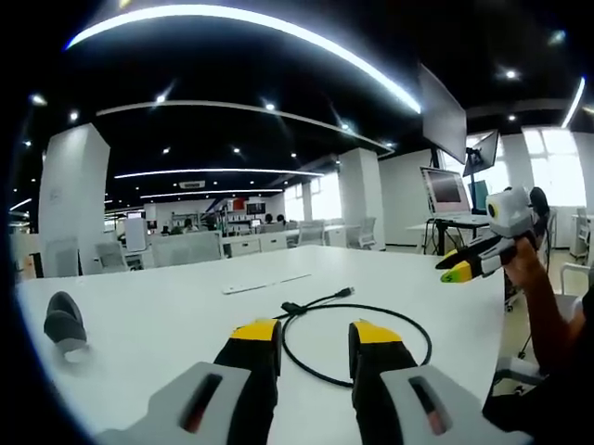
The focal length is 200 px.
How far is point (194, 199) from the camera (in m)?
6.520
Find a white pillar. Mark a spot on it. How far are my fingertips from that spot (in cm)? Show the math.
Where the fingertips would meet: at (307, 303), depth ≈ 12.4 cm
White pillar: at (359, 167), depth ≈ 476.5 cm
Ahead = object depth − fingertip depth = 476.5 − 12.4 = 464.1 cm
Right of the fingertips ≈ 122.8 cm
Down from the fingertips ≈ -161.3 cm
Total distance = √(ahead² + right² + down²) = √(464.1² + 122.8² + (-161.3)²) = 506.4 cm
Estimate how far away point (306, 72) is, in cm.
230.7
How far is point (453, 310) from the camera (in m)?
0.283
